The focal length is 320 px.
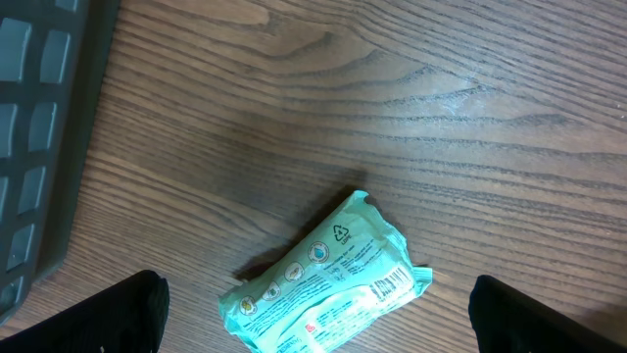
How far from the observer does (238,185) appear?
0.705ft

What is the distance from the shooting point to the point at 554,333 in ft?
0.211

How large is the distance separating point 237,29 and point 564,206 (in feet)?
0.756

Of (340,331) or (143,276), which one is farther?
(340,331)

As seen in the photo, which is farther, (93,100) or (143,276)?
(93,100)

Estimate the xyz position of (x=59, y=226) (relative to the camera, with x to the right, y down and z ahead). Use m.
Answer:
(-0.180, 0.035, 0.221)

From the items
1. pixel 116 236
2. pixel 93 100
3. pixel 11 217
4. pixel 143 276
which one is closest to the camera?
pixel 143 276

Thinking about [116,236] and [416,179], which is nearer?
[416,179]

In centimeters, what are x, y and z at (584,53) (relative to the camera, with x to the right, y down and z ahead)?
(15.2, -7.0, 17.8)

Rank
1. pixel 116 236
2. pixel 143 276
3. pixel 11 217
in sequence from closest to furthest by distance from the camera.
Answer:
pixel 143 276
pixel 11 217
pixel 116 236

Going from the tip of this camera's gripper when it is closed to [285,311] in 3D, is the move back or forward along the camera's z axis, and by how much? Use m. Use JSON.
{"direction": "forward", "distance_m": 0.104}

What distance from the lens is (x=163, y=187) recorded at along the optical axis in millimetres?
221

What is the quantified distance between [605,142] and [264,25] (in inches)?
8.50

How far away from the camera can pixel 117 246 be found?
23.4 centimetres

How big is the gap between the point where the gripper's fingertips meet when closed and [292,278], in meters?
0.100

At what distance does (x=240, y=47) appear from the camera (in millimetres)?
197

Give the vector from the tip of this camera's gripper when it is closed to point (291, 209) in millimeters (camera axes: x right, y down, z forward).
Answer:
(-15, -12, 119)

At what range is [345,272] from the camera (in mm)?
191

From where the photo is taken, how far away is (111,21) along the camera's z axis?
0.645 feet

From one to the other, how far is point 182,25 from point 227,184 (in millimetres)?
104

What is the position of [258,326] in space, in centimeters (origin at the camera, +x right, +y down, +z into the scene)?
(-3.7, 9.5, 20.3)

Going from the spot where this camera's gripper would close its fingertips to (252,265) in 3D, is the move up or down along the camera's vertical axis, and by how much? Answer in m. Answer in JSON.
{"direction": "down", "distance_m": 0.029}

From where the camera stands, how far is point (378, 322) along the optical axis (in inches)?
8.86

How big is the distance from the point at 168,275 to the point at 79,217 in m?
0.078

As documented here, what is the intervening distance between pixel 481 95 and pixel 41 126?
0.243 m

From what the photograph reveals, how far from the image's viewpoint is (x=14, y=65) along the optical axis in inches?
5.40

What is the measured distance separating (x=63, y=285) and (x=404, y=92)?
0.291 m
